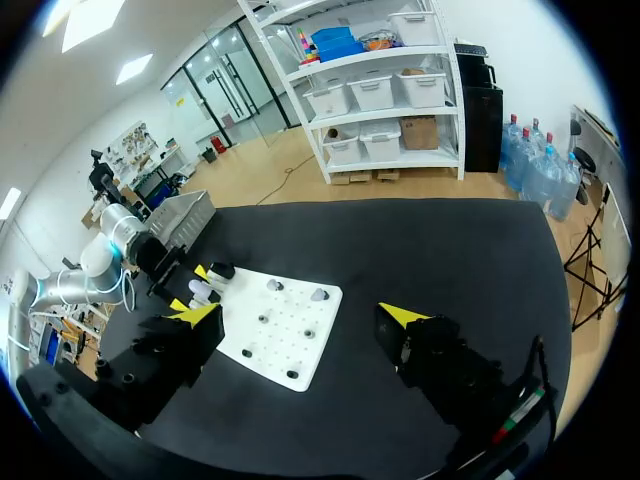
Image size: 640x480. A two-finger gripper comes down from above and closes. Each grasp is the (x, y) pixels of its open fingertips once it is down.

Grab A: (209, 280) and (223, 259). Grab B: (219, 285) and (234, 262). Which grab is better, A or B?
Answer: B

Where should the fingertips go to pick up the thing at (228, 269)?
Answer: [[225, 286], [237, 262]]

